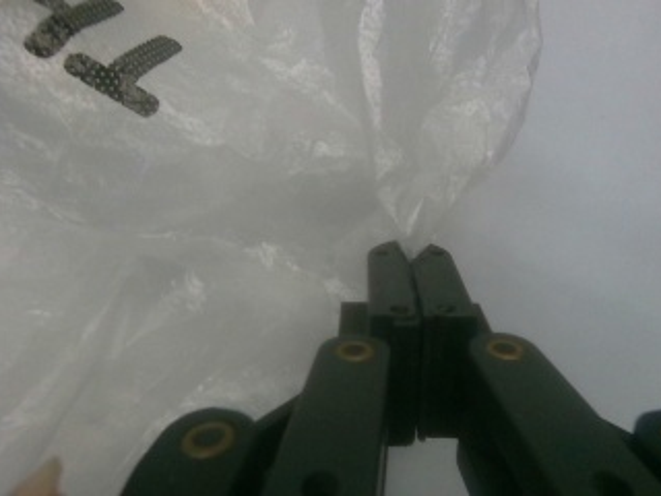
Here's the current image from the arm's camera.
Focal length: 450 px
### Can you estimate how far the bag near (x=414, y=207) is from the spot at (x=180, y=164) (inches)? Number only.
3.1

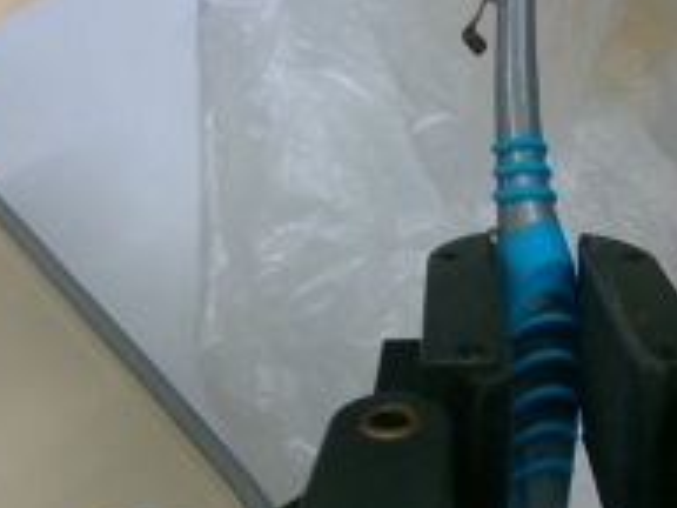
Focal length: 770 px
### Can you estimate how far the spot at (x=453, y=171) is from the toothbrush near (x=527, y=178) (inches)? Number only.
9.0

